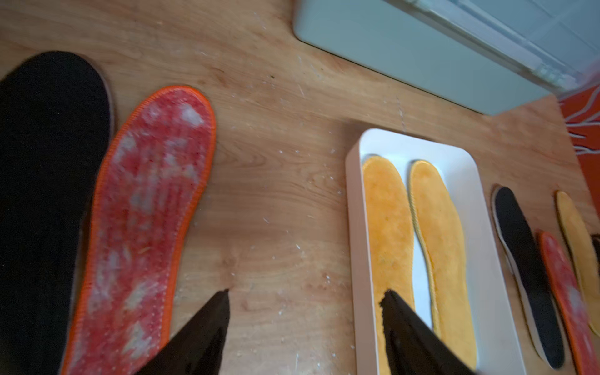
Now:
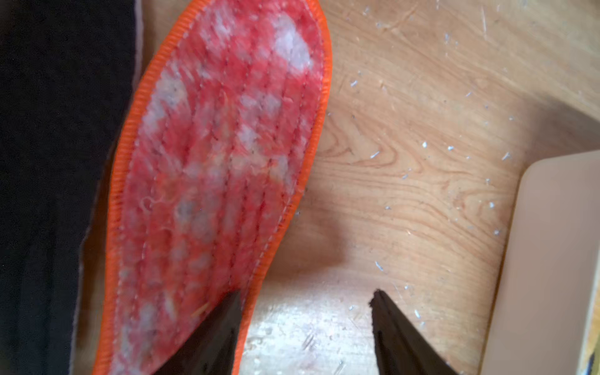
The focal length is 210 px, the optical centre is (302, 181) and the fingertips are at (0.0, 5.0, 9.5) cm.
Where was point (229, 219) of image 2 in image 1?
[161, 201]
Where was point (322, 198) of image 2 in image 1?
[223, 186]
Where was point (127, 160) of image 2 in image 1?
[104, 175]
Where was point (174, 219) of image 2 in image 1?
[129, 203]
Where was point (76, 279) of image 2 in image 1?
[77, 239]
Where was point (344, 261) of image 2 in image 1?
[243, 220]
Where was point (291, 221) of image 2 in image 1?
[199, 198]
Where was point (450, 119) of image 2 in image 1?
[293, 137]
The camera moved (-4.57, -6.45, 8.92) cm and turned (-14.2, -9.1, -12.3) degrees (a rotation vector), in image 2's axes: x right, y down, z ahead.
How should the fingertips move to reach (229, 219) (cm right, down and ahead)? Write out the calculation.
In image 1: (161, 201)
Lens distortion: small
With the camera's turn undone = (161, 201) rotated by (14.2, 9.1, 12.3) degrees = (207, 124)
Shift in y = 124 - 219 = -95 px
Pixels from centre = 124 - 181 = -57 px
Depth = (focal length * move down - pixels from centre * move ahead) / shift = (210 * (-6.45) - (-57) * 8.92) / (-95) = (-1354.5 - (-508.44)) / (-95) = -846.06 / (-95) = 8.9 cm
Right of the camera = (x - centre x) * depth / focal length = (229 - 302) * 8.9 / 210 = -3.1 cm
Down from the camera = (y - centre y) * depth / focal length = (219 - 181) * 8.9 / 210 = 1.6 cm
From the fingertips = (right, down, depth) - fingertips = (-3.1, 1.6, 8.9) - (0.0, 5.0, 9.5) = (-3.1, -3.4, -0.6) cm
Between the fingers? no
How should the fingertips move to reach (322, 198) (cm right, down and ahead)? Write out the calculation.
In image 1: (223, 186)
Lens distortion: small
With the camera's turn undone = (223, 186) rotated by (14.2, 9.1, 12.3) degrees = (263, 121)
Shift in y = 121 - 198 = -77 px
Pixels from centre = 121 - 181 = -60 px
Depth = (focal length * move down - pixels from centre * move ahead) / shift = (210 * (-6.45) - (-60) * 8.92) / (-77) = (-1354.5 - (-535.2)) / (-77) = -819.3 / (-77) = 10.6 cm
Right of the camera = (x - centre x) * depth / focal length = (322 - 302) * 10.6 / 210 = 1.0 cm
Down from the camera = (y - centre y) * depth / focal length = (198 - 181) * 10.6 / 210 = 0.9 cm
From the fingertips = (right, down, depth) - fingertips = (1.0, 0.9, 10.6) - (0.0, 5.0, 9.5) = (1.0, -4.1, 1.1) cm
Between the fingers? no
